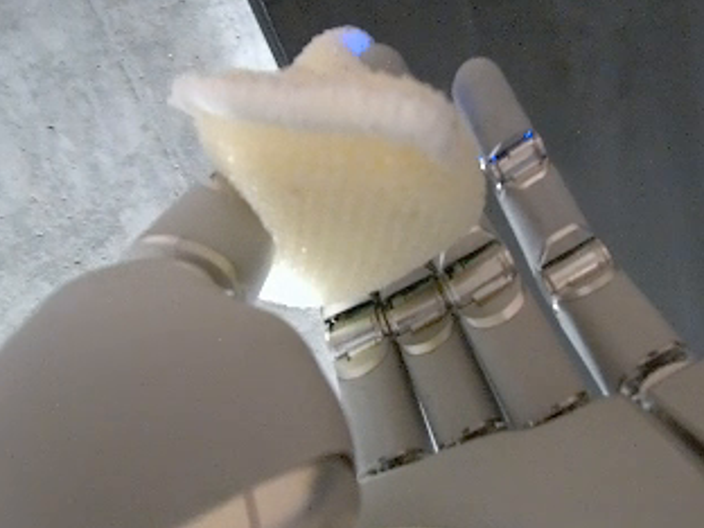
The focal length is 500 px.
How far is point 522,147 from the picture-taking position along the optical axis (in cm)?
12.4

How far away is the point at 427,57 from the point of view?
58.8 cm

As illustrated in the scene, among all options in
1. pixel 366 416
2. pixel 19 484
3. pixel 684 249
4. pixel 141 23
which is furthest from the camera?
pixel 141 23

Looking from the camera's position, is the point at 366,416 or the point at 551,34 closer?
the point at 366,416

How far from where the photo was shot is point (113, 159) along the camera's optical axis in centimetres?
76.5

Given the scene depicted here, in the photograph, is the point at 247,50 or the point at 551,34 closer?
the point at 551,34

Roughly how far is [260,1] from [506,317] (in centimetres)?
78.2

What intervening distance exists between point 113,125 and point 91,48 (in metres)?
0.091

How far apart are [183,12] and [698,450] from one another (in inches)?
34.73

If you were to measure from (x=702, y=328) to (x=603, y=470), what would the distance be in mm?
516

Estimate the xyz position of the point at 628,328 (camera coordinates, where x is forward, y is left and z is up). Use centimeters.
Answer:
(9.0, -5.3, -1.1)

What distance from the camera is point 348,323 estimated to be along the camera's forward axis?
0.127 meters

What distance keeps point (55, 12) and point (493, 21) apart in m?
0.569

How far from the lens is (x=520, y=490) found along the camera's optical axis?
0.060 meters

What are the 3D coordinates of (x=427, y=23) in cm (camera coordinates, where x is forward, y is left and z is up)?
(56.5, -8.6, 23.7)

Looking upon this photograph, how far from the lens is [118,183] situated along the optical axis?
0.770m

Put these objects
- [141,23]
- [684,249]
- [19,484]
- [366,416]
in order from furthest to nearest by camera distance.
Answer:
[141,23] → [684,249] → [366,416] → [19,484]

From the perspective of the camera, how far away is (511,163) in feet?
0.407

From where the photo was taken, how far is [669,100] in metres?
0.399

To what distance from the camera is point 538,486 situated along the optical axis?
0.060m

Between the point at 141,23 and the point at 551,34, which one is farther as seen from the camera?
the point at 141,23

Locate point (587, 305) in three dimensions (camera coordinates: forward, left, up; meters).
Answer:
(0.099, -0.049, -0.008)

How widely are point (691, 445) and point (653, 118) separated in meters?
0.438
